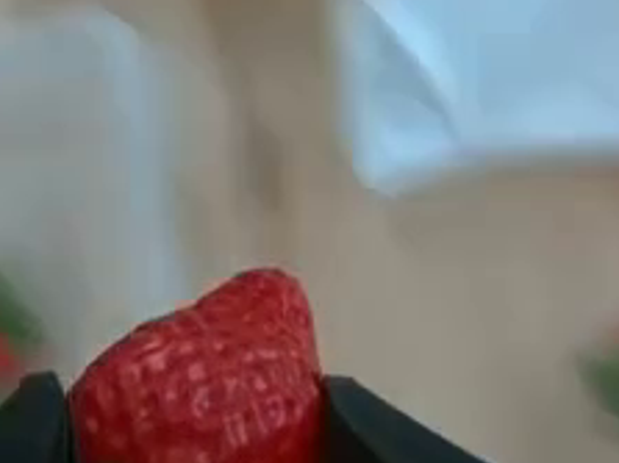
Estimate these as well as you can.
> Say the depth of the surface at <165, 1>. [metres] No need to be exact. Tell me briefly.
The surface at <165, 1> lies at roughly 0.35 m from the camera.
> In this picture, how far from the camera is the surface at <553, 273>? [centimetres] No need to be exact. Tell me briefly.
The estimated depth of the surface at <553, 273> from the camera is 29 cm.
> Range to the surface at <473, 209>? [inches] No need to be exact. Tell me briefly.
From where the picture was taken, the surface at <473, 209> is about 12 in away.
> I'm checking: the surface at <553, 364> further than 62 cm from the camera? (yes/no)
no
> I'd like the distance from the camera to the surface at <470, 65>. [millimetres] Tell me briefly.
In camera coordinates, the surface at <470, 65> has a depth of 301 mm.
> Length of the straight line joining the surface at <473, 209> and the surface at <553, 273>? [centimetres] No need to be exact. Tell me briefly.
Measured in 3D, the distance from the surface at <473, 209> to the surface at <553, 273> is 3 cm.
